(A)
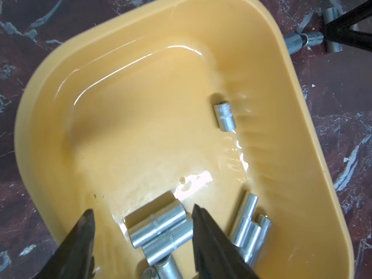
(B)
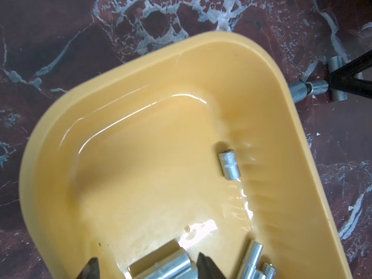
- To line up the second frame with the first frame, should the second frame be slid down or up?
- up
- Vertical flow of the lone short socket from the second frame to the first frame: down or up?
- up
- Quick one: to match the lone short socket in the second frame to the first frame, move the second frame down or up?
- up
